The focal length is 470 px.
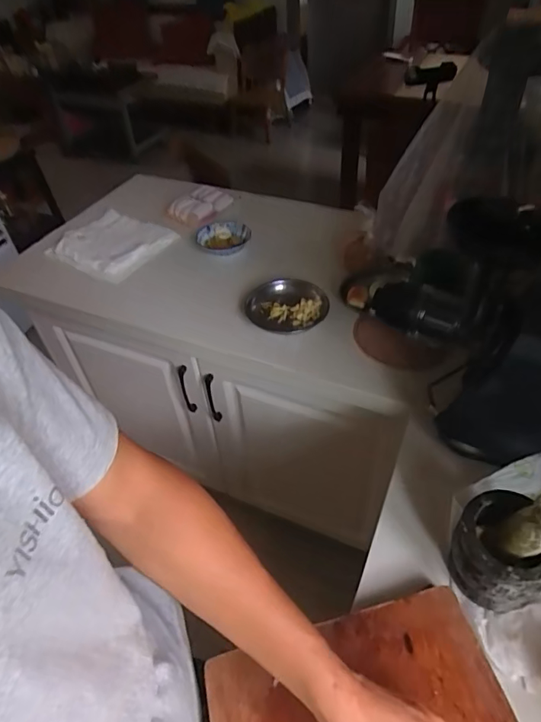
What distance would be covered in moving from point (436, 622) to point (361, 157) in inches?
95.09

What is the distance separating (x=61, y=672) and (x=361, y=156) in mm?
2607

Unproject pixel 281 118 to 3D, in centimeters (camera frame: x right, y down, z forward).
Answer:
(6.3, -138.4, 265.6)

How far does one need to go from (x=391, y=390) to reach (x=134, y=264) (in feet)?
2.07

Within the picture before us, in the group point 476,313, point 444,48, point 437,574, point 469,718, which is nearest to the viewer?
point 469,718

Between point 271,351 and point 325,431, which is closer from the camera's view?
point 271,351

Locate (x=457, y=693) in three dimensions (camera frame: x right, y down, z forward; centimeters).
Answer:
(18.5, 32.8, 46.3)

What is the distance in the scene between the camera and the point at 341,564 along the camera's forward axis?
125.5cm

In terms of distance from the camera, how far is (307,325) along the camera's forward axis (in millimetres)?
876

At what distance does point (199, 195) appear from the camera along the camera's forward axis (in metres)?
1.15

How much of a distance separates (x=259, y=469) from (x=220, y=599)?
77.2 centimetres

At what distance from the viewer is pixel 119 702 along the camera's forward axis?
31.7 cm

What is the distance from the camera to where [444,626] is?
0.50 meters

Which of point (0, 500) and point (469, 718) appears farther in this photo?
point (469, 718)

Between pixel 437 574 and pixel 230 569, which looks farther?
pixel 437 574

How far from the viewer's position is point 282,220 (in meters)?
1.08

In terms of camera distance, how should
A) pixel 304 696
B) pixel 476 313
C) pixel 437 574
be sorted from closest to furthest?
pixel 304 696, pixel 437 574, pixel 476 313

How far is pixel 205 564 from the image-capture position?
37.7 centimetres

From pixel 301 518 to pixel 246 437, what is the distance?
30.0cm

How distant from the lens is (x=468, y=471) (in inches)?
25.40

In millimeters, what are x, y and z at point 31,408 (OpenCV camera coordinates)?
(-138, 27, 277)

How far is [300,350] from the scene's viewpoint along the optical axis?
2.730ft

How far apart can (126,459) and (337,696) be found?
0.24m
